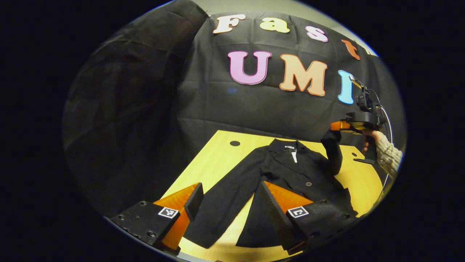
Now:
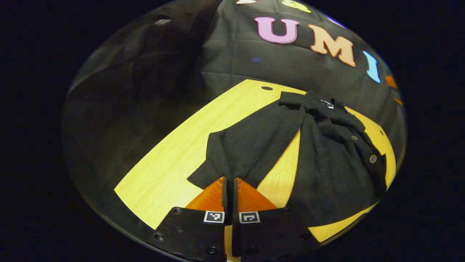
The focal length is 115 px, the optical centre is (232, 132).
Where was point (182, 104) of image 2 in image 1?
[162, 153]
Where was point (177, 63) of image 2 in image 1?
[153, 115]
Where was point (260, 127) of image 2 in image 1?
[223, 197]
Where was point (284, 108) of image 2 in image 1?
[246, 173]
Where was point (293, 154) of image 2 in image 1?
[247, 215]
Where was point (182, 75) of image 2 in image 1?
[159, 127]
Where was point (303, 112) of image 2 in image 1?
[261, 176]
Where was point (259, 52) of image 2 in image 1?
[230, 97]
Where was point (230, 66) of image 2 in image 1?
[203, 112]
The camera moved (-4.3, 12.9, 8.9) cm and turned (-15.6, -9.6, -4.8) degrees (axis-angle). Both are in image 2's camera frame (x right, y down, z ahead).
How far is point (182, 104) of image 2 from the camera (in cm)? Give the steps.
Same point in image 1: (162, 153)
Lens distortion: too large to triangulate
Depth ≈ 63.5 cm
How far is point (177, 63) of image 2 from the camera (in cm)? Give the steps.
Same point in image 1: (153, 115)
Lens distortion: too large to triangulate
Depth ≈ 45.2 cm
